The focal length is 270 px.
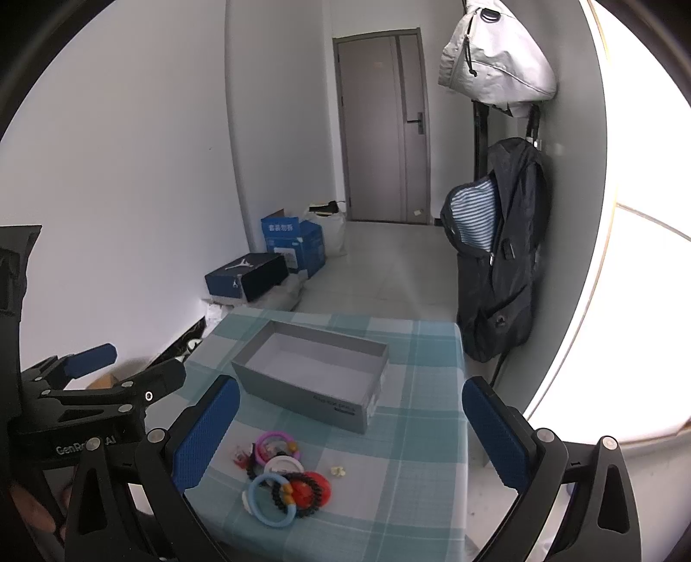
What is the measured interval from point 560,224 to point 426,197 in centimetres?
215.3

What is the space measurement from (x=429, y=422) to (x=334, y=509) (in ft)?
0.486

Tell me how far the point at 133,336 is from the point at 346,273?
3.985 ft

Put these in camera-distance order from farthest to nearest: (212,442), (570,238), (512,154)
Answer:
(512,154) > (570,238) > (212,442)

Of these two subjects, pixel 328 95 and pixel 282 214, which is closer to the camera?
pixel 282 214

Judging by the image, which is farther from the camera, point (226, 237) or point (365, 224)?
point (365, 224)

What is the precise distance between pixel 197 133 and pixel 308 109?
1.204 m

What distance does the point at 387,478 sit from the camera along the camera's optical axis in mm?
228

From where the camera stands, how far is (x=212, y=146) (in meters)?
1.012

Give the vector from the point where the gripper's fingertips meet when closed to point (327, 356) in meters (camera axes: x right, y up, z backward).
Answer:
(-0.036, -0.043, -0.244)

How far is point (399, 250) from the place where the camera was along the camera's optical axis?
187.7cm

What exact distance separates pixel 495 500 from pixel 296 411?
588mm

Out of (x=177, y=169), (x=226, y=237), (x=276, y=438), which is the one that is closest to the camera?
(x=276, y=438)

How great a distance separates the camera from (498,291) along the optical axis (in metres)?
0.462

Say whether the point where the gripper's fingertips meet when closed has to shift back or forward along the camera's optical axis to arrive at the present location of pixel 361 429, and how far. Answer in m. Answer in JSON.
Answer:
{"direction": "forward", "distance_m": 0.145}

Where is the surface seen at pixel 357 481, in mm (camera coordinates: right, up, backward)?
(5, -187, -229)

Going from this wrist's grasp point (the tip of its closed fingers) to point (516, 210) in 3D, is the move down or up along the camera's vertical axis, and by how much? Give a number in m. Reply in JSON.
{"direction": "up", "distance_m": 0.196}

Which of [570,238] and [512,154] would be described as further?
[512,154]

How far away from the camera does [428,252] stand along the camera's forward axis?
1822 mm

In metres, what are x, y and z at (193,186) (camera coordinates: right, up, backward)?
(-0.727, 0.522, -0.982)

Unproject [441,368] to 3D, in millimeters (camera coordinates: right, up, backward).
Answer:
(126, -96, -354)

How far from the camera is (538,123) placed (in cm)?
34.2

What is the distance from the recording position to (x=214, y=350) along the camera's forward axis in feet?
1.372

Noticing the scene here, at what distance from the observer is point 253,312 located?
0.512 m

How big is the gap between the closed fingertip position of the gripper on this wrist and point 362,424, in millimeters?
169

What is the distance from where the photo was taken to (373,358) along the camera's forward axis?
0.341 metres

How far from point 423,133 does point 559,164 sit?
2.109m
